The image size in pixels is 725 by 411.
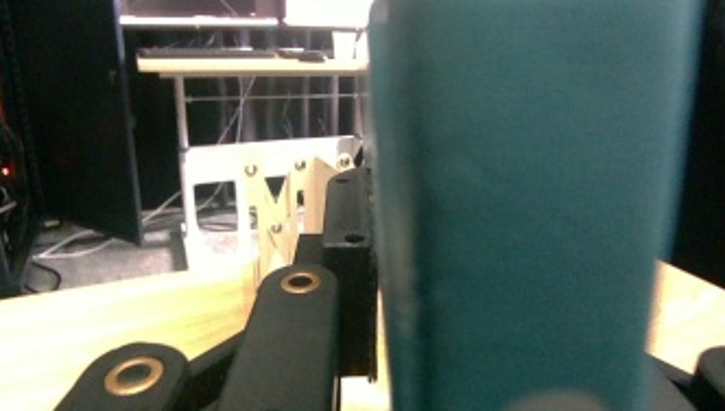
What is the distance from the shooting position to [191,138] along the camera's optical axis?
1.991 meters

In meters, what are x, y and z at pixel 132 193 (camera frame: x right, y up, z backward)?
(-0.774, 0.041, -1.571)

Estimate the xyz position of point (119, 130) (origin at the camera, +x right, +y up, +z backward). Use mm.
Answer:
(-788, 244, -1506)

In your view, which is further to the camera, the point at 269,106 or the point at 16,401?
the point at 269,106

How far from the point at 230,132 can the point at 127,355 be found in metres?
2.099

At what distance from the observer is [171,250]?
72.84 inches

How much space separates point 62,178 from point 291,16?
1.050m

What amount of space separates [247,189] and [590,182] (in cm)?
37.1

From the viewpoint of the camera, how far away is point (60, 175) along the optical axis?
5.646ft

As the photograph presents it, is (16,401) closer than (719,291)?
Yes

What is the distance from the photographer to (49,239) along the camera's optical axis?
1.868 meters

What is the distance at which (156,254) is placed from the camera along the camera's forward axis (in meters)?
1.819

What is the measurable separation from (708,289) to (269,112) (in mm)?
1830

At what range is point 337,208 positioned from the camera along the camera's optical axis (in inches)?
3.96

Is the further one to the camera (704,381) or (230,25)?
(230,25)

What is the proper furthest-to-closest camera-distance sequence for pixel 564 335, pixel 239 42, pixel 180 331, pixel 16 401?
pixel 239 42 → pixel 180 331 → pixel 16 401 → pixel 564 335

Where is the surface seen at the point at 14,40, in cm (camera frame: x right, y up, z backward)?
(-122.2, 57.8, -160.7)

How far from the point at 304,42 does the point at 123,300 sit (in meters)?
1.678

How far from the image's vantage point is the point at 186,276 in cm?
51.1

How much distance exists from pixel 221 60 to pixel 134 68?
42.7 cm

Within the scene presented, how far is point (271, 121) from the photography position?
6.968 feet

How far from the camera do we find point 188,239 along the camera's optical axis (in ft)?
6.192

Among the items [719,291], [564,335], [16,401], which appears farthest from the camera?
[719,291]
